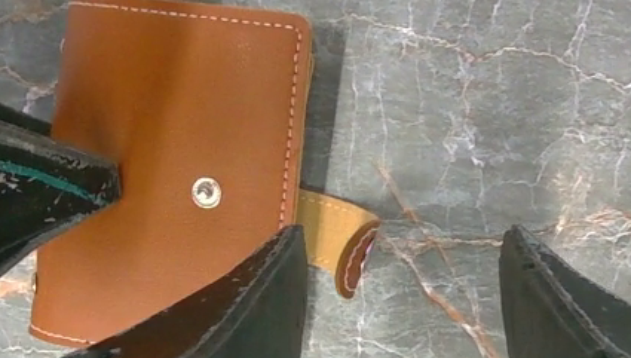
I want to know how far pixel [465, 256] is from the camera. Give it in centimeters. 19
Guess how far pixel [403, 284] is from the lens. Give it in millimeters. 194
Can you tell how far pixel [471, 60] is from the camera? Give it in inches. 7
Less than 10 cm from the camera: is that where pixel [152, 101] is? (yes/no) No.
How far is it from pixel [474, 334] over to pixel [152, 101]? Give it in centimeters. 12
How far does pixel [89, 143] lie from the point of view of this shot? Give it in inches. 8
